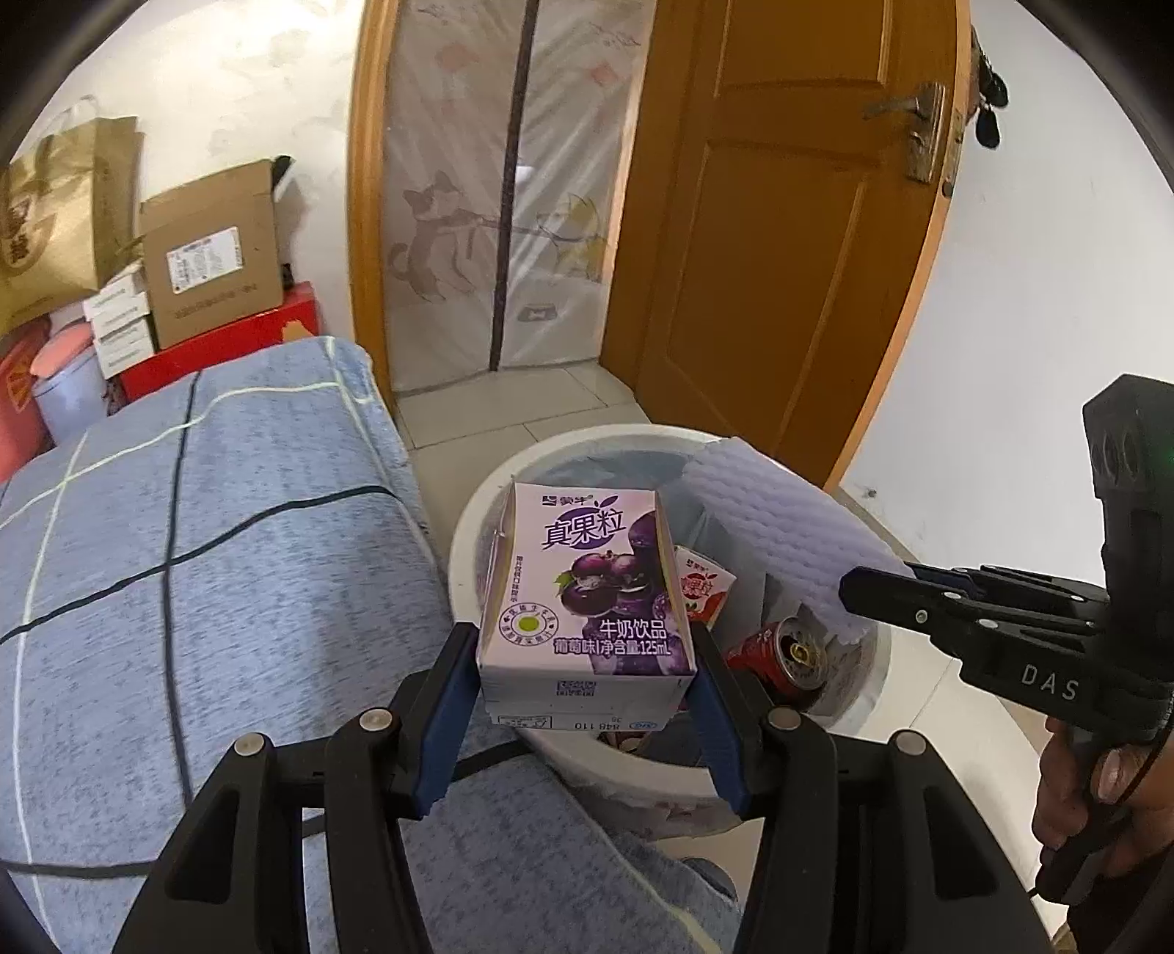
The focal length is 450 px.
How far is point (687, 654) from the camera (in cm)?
10.2
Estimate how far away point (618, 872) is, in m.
0.121
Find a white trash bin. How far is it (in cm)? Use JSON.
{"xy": [654, 800], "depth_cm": 14.2}
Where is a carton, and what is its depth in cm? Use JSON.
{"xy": [585, 643], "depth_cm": 10.2}
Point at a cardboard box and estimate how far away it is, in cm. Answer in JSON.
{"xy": [230, 269], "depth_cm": 47.4}
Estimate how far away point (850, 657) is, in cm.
21.1
